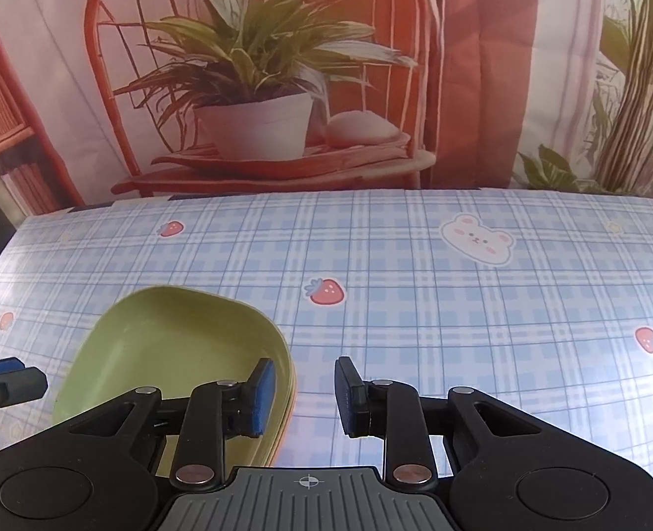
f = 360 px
Prompt: In terms of depth, which comes first from the camera: the potted plant located at [253, 82] or pixel [574, 300]?
Response: pixel [574, 300]

Prompt: In terms of depth, which comes first from the camera: pixel [88, 363] or pixel [408, 109]?
Response: pixel [88, 363]

Prompt: In terms of depth, which comes first from the camera: pixel [322, 271] or pixel [504, 367]?
Response: pixel [504, 367]

Prompt: In terms of depth, which comes first from the camera: pixel [448, 319] or pixel [245, 349]?
Response: pixel [245, 349]

Prompt: So how far is pixel [88, 363] from the potted plant located at [253, 82] in inches? Round it.
Response: about 13 in

